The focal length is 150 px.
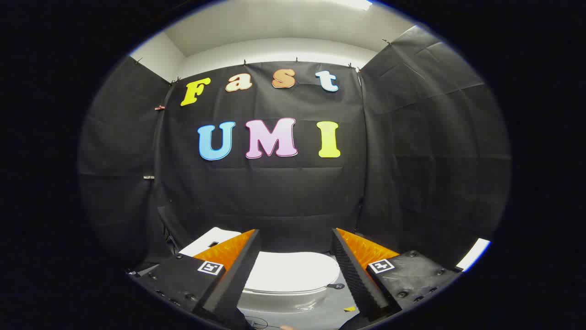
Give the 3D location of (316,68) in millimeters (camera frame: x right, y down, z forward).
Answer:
(184, -1162, 1146)

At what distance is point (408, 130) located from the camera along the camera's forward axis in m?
0.713

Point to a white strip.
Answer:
(474,252)

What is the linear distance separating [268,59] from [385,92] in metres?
1.185

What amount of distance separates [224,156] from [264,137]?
0.327 metres

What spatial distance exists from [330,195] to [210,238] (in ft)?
2.656

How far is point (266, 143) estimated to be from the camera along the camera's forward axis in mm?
1002

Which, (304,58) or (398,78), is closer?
(398,78)

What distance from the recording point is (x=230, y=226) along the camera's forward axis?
932 millimetres

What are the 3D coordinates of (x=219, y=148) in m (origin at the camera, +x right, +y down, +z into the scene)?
(-0.566, -0.186, 0.977)

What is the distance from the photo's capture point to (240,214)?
94.5 centimetres

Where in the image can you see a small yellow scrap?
(349,309)

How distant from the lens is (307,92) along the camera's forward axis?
1097mm

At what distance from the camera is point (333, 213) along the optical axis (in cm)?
102.7

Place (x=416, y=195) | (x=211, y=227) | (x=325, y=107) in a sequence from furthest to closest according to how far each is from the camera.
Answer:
(x=325, y=107)
(x=211, y=227)
(x=416, y=195)

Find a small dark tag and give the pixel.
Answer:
(337, 286)

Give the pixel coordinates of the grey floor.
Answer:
(329,311)

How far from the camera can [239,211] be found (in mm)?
946

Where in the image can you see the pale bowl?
(279,302)

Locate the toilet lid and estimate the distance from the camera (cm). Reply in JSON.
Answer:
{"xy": [293, 271], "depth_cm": 51.6}

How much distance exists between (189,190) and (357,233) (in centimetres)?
141.7

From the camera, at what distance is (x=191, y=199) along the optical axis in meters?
0.922
